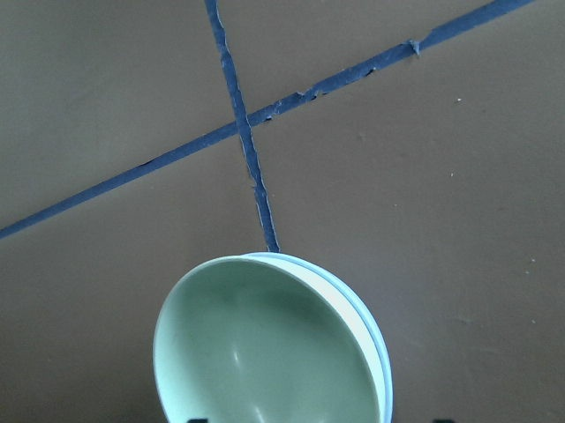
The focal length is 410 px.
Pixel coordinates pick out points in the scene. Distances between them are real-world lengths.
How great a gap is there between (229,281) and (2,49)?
1.277 ft

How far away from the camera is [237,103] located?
0.309m

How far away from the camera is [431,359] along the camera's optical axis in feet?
0.807

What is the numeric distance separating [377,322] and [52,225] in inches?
12.54

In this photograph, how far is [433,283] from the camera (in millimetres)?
247

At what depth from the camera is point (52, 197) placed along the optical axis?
0.396m

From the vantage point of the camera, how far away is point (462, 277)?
0.788 ft

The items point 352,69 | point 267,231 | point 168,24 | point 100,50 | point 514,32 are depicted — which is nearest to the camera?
point 514,32

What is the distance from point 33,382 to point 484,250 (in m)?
0.426

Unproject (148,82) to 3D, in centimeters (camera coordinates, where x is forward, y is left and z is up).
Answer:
(34.7, 11.5, 10.9)

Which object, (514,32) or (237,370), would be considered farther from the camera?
(237,370)

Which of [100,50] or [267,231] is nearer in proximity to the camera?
[267,231]

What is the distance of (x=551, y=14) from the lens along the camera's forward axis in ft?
0.734

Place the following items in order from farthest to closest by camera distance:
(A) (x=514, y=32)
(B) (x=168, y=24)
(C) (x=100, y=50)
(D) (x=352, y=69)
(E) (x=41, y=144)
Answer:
(E) (x=41, y=144) → (C) (x=100, y=50) → (B) (x=168, y=24) → (D) (x=352, y=69) → (A) (x=514, y=32)

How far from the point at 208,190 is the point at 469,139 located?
187 mm

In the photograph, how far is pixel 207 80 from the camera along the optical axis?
0.321 meters

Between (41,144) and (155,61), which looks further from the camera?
(41,144)

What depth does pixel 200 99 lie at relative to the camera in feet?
1.062

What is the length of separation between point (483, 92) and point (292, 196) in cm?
13.5

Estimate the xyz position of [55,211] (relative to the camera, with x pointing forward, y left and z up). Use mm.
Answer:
(395, 221, -2)

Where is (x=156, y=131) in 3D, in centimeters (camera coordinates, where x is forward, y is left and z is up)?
(34.2, 10.6, 6.6)

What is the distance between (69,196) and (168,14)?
0.190 metres

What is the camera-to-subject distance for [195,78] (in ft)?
1.071
